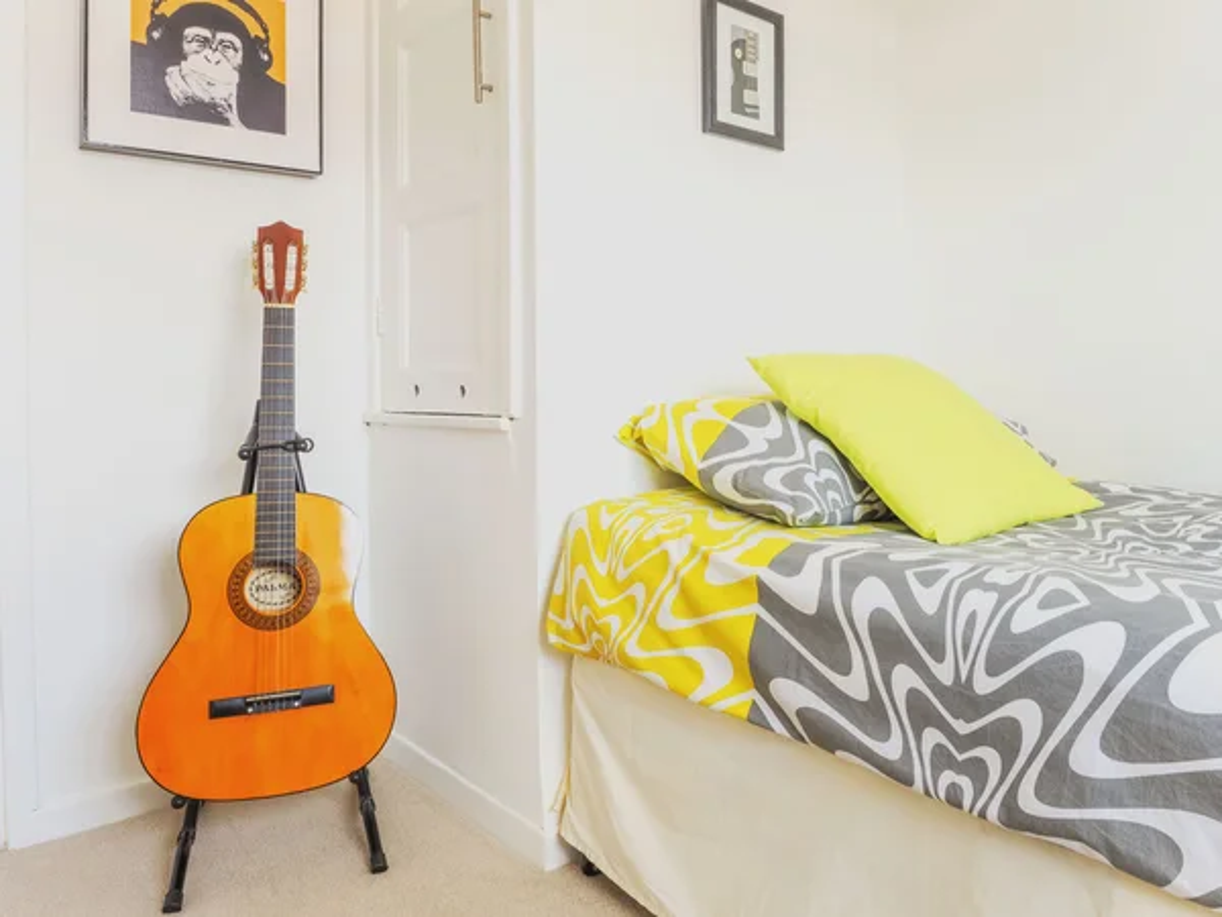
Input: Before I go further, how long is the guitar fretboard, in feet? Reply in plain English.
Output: Roughly 1.4 feet.
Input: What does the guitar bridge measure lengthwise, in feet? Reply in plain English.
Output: About 0.7 feet, I think.
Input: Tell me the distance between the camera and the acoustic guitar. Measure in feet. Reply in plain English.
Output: Approximately 6.1 feet.
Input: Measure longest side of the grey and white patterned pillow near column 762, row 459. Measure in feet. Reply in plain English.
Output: Somewhere around 2.2 feet.
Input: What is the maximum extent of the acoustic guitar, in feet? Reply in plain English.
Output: I'd put the acoustic guitar at 3.1 feet.
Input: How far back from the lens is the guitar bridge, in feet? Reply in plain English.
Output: Depth: 6.1 feet.
